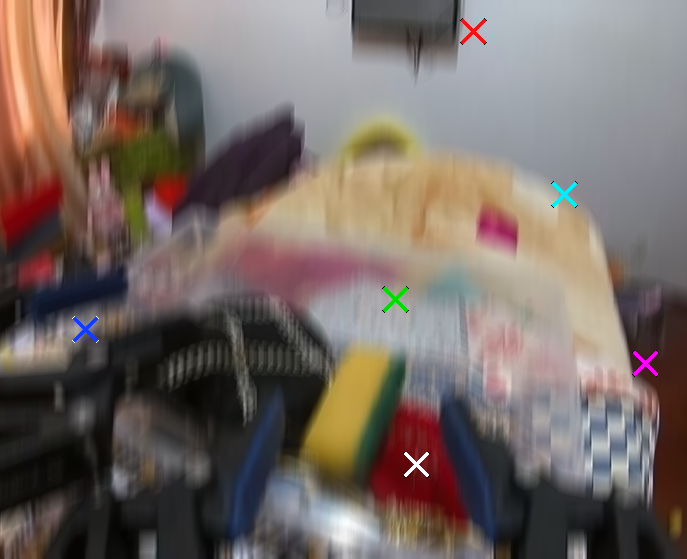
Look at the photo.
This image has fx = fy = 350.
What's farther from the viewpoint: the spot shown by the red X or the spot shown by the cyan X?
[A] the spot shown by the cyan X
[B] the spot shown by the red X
A
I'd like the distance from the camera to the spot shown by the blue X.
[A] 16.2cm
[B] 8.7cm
A
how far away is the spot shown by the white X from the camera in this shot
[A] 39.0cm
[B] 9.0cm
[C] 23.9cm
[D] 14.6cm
D
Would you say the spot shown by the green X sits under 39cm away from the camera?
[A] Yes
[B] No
A
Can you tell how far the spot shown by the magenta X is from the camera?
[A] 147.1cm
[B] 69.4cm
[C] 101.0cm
C
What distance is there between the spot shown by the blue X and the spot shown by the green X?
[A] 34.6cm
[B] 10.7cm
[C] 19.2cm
C
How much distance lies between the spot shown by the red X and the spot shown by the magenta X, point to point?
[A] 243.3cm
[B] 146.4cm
B
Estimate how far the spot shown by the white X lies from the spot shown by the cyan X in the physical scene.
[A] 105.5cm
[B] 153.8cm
B
